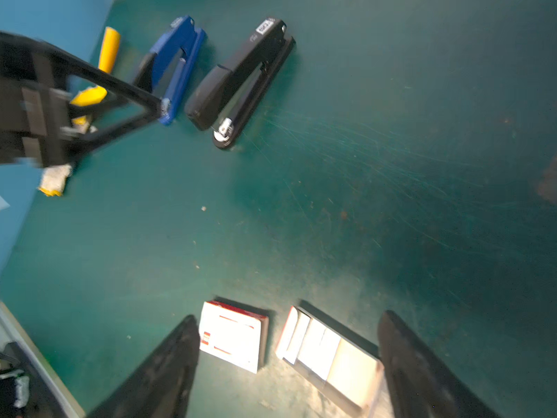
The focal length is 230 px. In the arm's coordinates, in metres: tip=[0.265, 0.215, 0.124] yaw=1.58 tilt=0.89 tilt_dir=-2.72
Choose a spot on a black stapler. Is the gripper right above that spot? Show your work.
Black stapler: at (265, 51)
Where the gripper would land: (342, 300)
Offset right in the image ≈ -0.059 m
Offset up in the image ≈ 0.239 m
Image right, in the arm's axes = (cos(yaw), sin(yaw)) = (cos(1.58), sin(1.58)) = (-0.009, 1.000)
Image up, in the arm's axes = (-sin(yaw), cos(yaw)) = (-1.000, -0.009)
Move = offset right × image right + offset up × image up = -0.059 × (-0.009, 1.000) + 0.239 × (-1.000, -0.009) = (-0.238, -0.061) m
Goal = tip + move = (0.265, 0.215) + (-0.238, -0.061) = (0.027, 0.154) m
Length of the move = √((-0.238)² + (-0.061)²) = 0.246 m
Lined up (within 0.02 m)? 0.246 ≥ 0.02, so no
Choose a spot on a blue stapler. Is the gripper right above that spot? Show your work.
Blue stapler: at (183, 37)
Where the gripper would land: (342, 300)
Offset right in the image ≈ -0.200 m
Offset up in the image ≈ 0.331 m
Image right, in the arm's axes = (cos(yaw), sin(yaw)) = (cos(1.58), sin(1.58)) = (-0.009, 1.000)
Image up, in the arm's axes = (-sin(yaw), cos(yaw)) = (-1.000, -0.009)
Move = offset right × image right + offset up × image up = -0.200 × (-0.009, 1.000) + 0.331 × (-1.000, -0.009) = (-0.329, -0.203) m
Goal = tip + move = (0.265, 0.215) + (-0.329, -0.203) = (-0.064, 0.012) m
Length of the move = √((-0.329)² + (-0.203)²) = 0.387 m
Lined up (within 0.02 m)? 0.387 ≥ 0.02, so no
